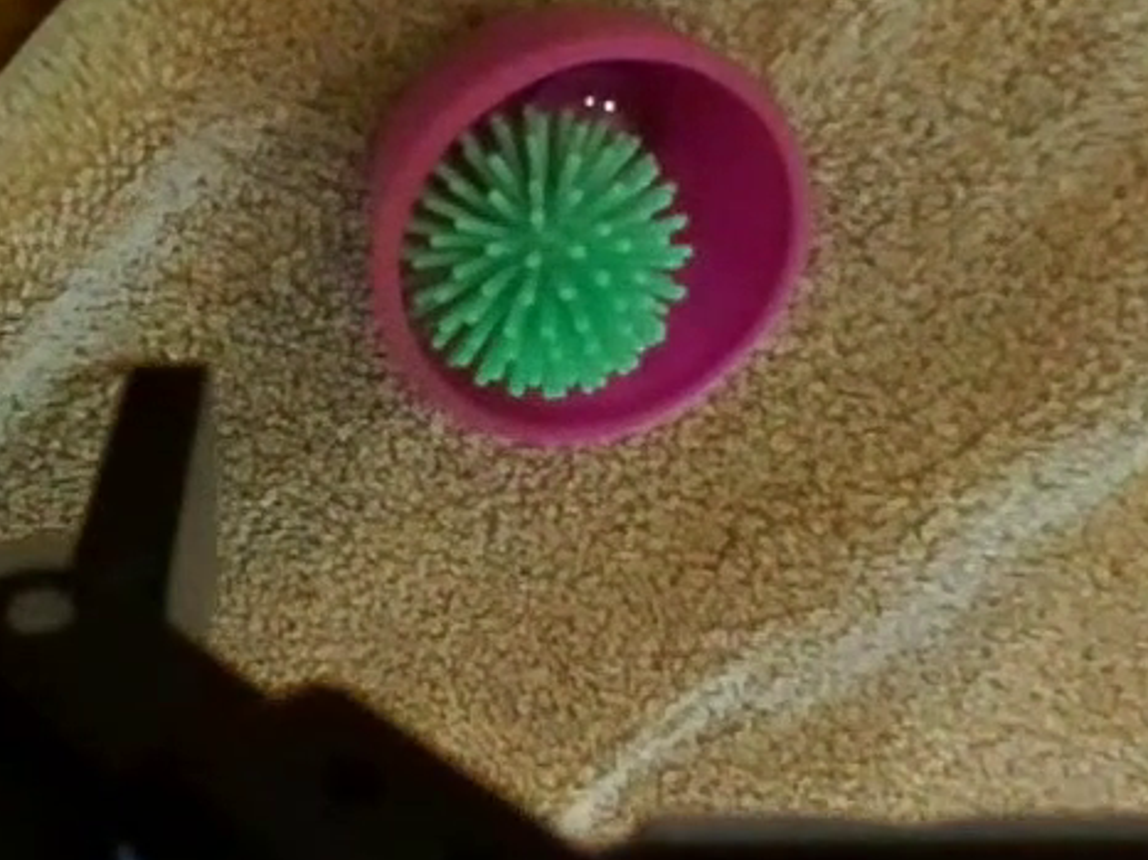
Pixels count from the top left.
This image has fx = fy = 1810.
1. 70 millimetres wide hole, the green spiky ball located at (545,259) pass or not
Yes.
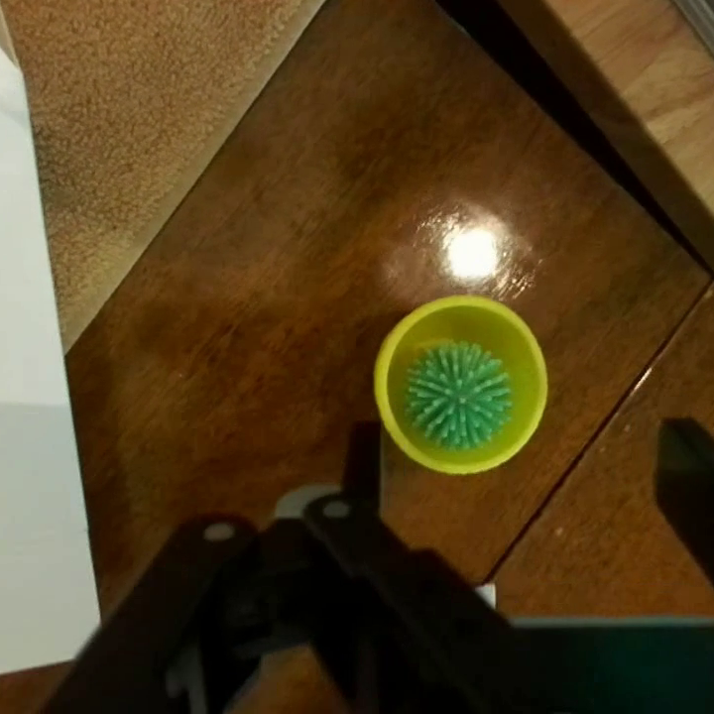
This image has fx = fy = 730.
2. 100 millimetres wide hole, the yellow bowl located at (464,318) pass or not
Yes.
